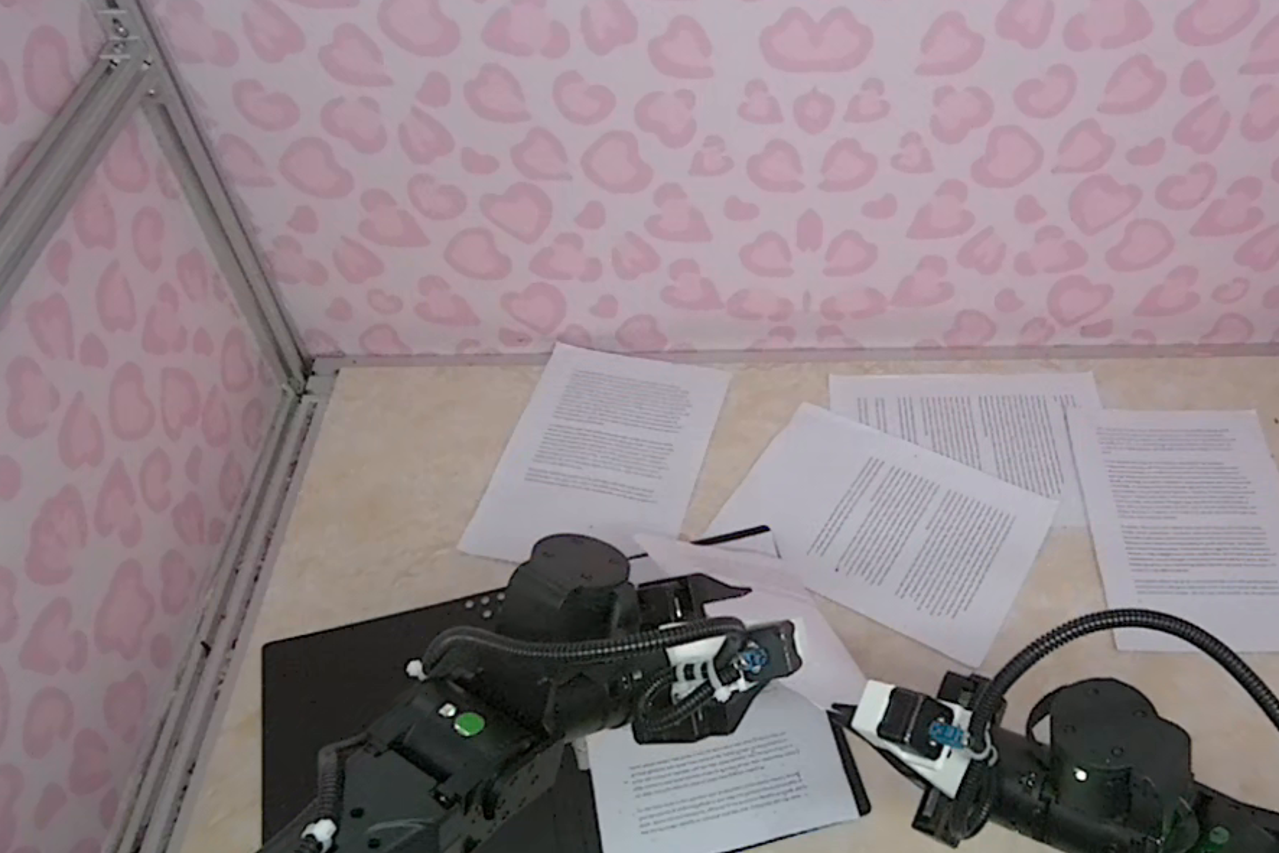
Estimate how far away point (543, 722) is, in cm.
59.6
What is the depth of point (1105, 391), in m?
1.202
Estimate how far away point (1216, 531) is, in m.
1.078
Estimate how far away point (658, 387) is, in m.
1.207
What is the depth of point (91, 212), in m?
0.924
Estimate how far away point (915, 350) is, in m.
1.264
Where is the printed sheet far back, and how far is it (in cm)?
(1045, 422), 117.5 cm
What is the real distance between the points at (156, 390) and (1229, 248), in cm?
109.9
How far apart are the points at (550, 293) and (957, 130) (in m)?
0.474
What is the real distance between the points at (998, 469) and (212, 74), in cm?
85.0
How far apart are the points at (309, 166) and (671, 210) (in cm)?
36.2
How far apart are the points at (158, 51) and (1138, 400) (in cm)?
103.0
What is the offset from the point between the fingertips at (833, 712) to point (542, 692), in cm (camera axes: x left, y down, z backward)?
17.0, -4.6, 14.4
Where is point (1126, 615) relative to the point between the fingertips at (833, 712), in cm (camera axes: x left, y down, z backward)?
-14.2, -9.1, 16.6
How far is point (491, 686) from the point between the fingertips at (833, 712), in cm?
24.2
